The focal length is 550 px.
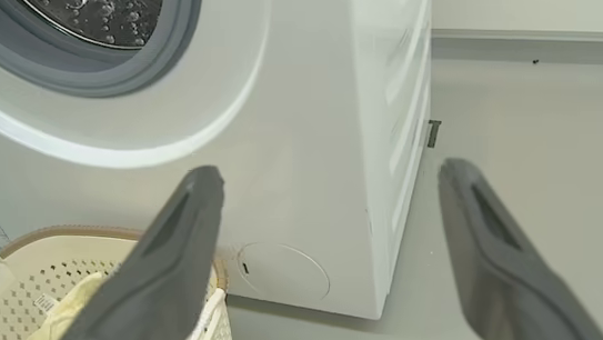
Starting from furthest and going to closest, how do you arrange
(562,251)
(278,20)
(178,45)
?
(562,251) → (178,45) → (278,20)

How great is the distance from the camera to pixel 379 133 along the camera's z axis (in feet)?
1.68

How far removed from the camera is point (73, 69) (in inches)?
21.73

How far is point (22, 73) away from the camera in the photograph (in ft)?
1.86

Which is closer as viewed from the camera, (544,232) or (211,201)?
(211,201)

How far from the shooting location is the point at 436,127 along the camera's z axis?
93.7cm

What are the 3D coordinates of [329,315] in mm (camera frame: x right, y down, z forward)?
(34, 171, 681)

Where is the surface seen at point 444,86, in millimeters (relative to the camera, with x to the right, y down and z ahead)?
(273, -160, 1037)

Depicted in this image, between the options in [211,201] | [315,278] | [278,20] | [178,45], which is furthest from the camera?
[315,278]

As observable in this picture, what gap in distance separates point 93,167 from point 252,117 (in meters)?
0.22

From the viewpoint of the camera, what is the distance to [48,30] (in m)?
0.56

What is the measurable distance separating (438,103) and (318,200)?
538 millimetres

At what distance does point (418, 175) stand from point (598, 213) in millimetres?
252

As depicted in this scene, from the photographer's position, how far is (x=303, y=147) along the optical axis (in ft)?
1.61

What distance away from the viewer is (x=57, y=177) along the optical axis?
0.64 meters

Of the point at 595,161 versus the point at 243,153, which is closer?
the point at 243,153

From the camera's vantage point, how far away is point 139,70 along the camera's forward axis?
514 mm

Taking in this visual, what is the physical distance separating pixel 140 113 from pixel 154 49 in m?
0.09

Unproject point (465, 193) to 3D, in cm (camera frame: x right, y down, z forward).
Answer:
(3.1, 0.4, 10.4)

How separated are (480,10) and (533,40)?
7.84 inches

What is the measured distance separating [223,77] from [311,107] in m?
0.09

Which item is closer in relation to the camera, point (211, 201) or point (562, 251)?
point (211, 201)

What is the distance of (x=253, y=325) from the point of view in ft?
2.25
